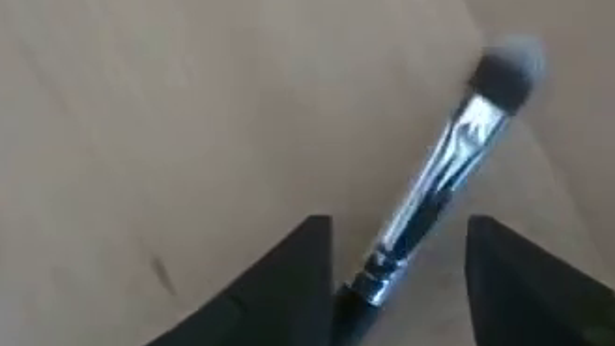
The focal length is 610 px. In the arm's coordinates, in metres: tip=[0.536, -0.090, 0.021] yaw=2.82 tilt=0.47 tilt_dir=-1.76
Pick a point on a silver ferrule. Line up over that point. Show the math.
Silver ferrule: at (479, 122)
Where the gripper would land: (402, 256)
Offset right in the picture ≈ 0.013 m
Offset up in the picture ≈ 0.023 m
Picture right, in the arm's axes = (cos(yaw), sin(yaw)) = (cos(2.82), sin(2.82)) = (-0.949, 0.316)
Picture up, in the arm's axes = (-sin(yaw), cos(yaw)) = (-0.316, -0.949)
Move = offset right × picture right + offset up × picture up = 0.013 × (-0.949, 0.316) + 0.023 × (-0.316, -0.949) = (-0.020, -0.018) m
New position = tip + move = (0.536, -0.090) + (-0.020, -0.018) = (0.516, -0.108) m
Distance to move = √((-0.020)² + (-0.018)²) = 0.027 m
Lined up to begin with (within 0.02 m)? 0.027 ≥ 0.02, so no
